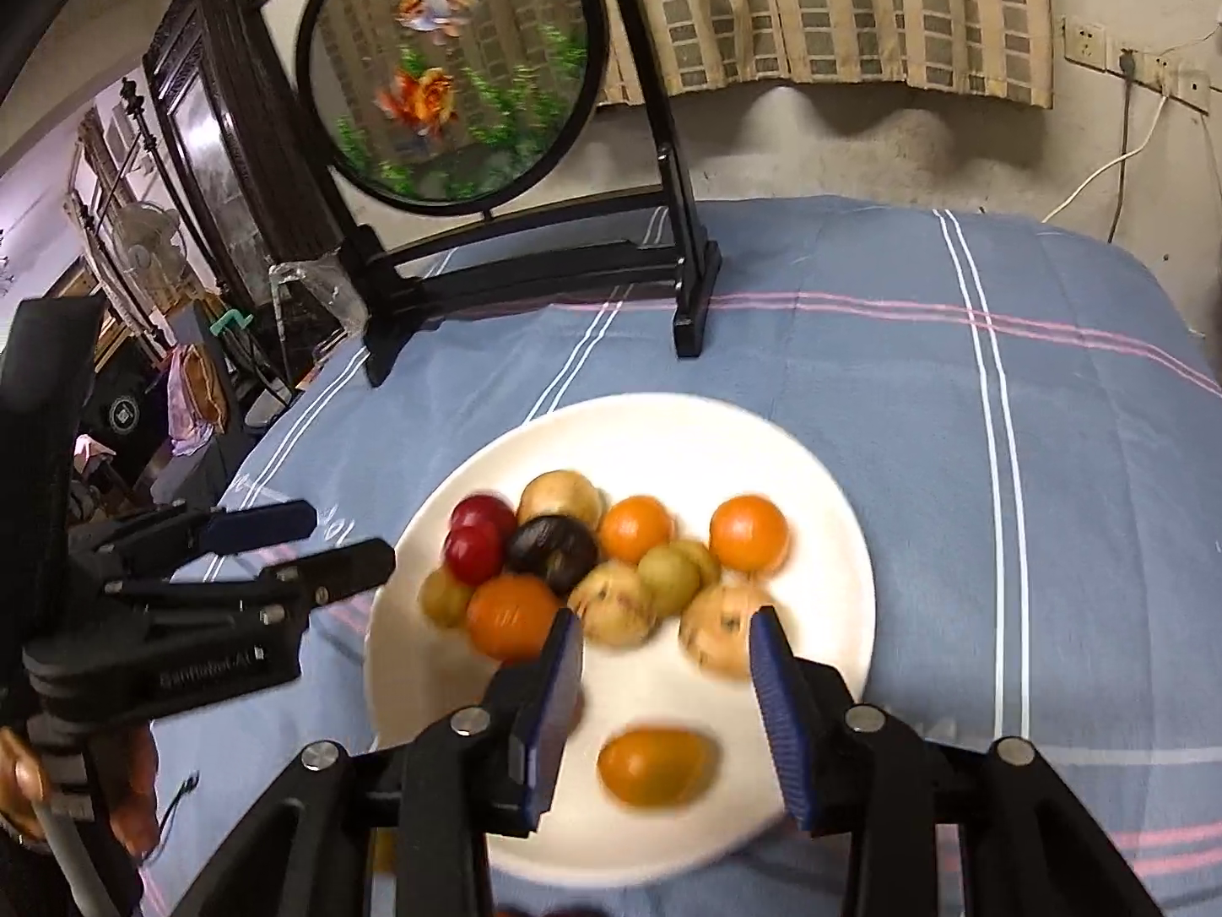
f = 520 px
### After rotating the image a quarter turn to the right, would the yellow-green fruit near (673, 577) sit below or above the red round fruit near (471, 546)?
Below.

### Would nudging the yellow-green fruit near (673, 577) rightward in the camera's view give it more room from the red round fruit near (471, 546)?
Yes.

